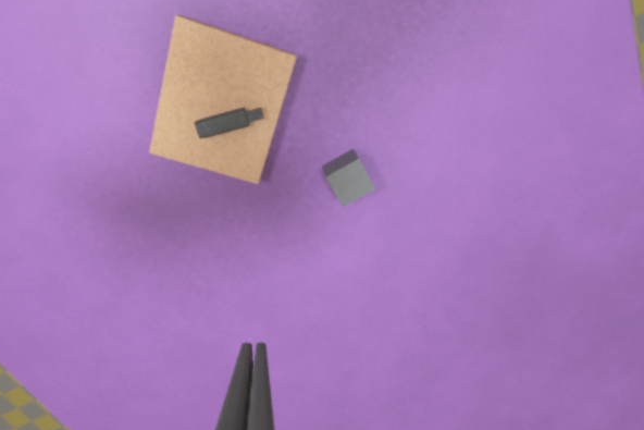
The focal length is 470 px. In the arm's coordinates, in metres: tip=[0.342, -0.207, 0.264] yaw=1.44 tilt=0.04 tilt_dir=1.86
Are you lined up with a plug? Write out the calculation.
Plug: pixel (226, 122)
Going straight down, the gripper lands at: (264, 129)
Error right in the image ≈ -0.027 m
Error up in the image ≈ 0.008 m
Image right, in the arm's axes = (cos(yaw), sin(yaw)) = (cos(1.44), sin(1.44)) = (0.130, 0.991)
Image up, in the arm's axes = (-sin(yaw), cos(yaw)) = (-0.991, 0.130)
Move = error right * image right + error up * image up = -0.027 * (0.130, 0.991) + 0.008 * (-0.991, 0.130) = (-0.011, -0.026) m
New position = tip + move = (0.342, -0.207) + (-0.011, -0.026) = (0.331, -0.233) m
Distance to move = sqrt((-0.011)^2 + (-0.026)^2) = 0.028 m
Lined up (within 0.02 m)? 0.028 >= 0.02, so no
